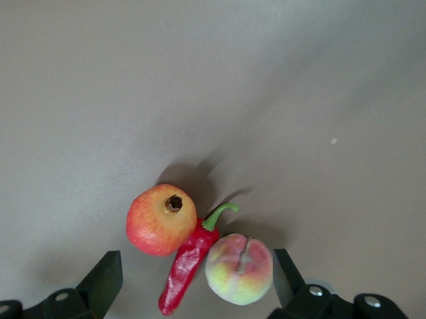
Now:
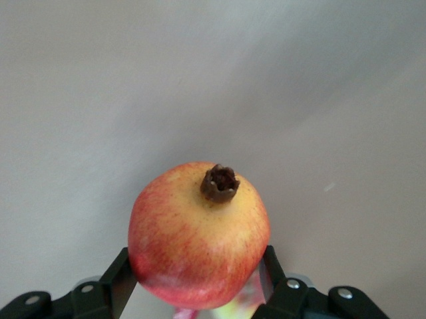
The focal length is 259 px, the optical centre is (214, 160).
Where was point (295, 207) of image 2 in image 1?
[300, 163]
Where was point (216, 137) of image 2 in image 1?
[211, 83]
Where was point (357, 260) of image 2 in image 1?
[372, 227]
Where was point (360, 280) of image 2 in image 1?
[377, 251]
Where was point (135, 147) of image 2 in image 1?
[128, 96]
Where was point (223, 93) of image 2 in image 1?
[216, 32]
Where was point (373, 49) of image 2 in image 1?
out of view
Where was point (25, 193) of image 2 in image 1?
[23, 149]
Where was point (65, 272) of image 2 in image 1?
[64, 235]
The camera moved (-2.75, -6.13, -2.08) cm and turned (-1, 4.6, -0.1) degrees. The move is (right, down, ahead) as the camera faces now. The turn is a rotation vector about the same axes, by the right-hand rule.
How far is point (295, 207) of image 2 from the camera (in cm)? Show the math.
Same point in image 1: (300, 163)
Lens distortion: small
Corrected for the turn = (300, 163) rotated by (1, -4.6, 0.1) degrees = (277, 159)
Parallax in y = 159 − 207 = -48 px
Pixels from centre = 159 − 160 = -1 px
Depth = (focal length × move down − pixels from centre × move ahead) ÷ parallax = (259 × (-6.13) − (-1) × (-2.08)) ÷ (-48) = (-1587.67 − 2.08) ÷ (-48) = -1589.75 ÷ (-48) = 33.1 cm
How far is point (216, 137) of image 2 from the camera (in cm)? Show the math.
Same point in image 1: (211, 83)
Lens distortion: small
Corrected for the turn = (211, 83) rotated by (1, -4.6, 0.1) degrees = (190, 78)
Parallax in y = 78 − 137 = -59 px
Pixels from centre = 78 − 160 = -82 px
Depth = (focal length × move down − pixels from centre × move ahead) ÷ parallax = (259 × (-6.13) − (-82) × (-2.08)) ÷ (-59) = (-1587.67 − 170.56) ÷ (-59) = -1758.23 ÷ (-59) = 29.8 cm
